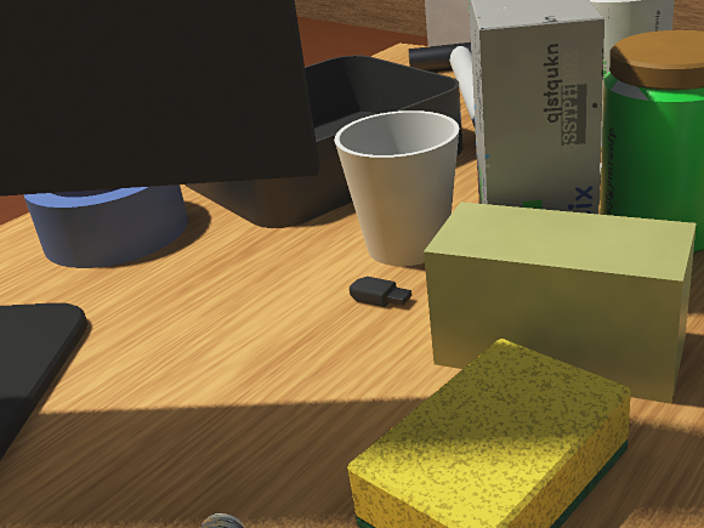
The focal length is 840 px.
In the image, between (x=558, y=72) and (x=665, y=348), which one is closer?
(x=665, y=348)

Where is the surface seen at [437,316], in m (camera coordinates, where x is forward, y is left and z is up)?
(0.444, -0.045, -0.028)

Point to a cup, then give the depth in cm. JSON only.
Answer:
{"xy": [399, 183], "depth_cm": 52.0}

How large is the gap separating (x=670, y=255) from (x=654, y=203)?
12.3 centimetres

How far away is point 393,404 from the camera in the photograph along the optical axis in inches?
17.17

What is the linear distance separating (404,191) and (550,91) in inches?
4.78

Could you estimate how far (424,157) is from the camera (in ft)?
1.680

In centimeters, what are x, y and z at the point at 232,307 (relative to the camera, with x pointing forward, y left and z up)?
(54.1, 7.6, -2.8)

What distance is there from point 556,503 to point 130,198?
1.237 ft

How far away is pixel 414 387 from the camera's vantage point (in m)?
0.446

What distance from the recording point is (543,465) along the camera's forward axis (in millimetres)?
334

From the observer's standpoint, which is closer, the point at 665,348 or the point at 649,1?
the point at 665,348

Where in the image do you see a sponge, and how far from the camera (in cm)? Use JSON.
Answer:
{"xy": [490, 466], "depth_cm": 33.7}

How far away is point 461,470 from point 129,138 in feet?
0.690

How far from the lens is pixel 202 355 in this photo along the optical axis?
19.62 inches

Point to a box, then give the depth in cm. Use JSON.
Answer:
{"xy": [538, 95], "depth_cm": 43.6}

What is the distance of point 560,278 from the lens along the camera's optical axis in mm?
401

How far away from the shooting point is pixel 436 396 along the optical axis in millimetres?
380

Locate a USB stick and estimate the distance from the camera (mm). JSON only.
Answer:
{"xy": [379, 291], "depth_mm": 515}

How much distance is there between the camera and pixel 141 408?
1.513 ft
